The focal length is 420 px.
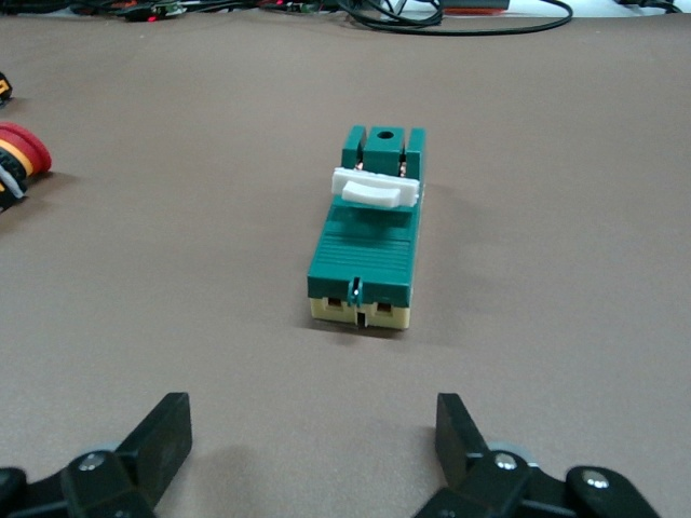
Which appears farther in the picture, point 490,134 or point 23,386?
point 490,134

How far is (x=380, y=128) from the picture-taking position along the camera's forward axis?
22.5cm

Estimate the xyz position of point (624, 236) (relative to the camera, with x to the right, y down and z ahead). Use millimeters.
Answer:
(147, -14, 221)

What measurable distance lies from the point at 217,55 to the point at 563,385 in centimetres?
48.5

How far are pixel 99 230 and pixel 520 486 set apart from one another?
0.826 ft

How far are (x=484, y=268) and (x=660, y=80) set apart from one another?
1.009 ft

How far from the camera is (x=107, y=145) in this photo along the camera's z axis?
12.92 inches

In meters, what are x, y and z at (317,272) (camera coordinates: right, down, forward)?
(-0.013, 0.004, 0.174)

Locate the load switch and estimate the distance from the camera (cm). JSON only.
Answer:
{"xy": [368, 230], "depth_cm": 19.1}

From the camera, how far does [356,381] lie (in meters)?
0.167

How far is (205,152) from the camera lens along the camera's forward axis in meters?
0.310

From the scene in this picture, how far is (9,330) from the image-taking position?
19.5 cm

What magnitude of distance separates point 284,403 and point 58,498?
0.077m

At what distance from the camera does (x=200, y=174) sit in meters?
0.289

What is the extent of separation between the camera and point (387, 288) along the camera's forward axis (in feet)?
0.553

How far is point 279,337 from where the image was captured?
0.185 metres

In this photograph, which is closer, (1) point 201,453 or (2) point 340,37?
(1) point 201,453

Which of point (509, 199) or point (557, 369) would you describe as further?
point (509, 199)
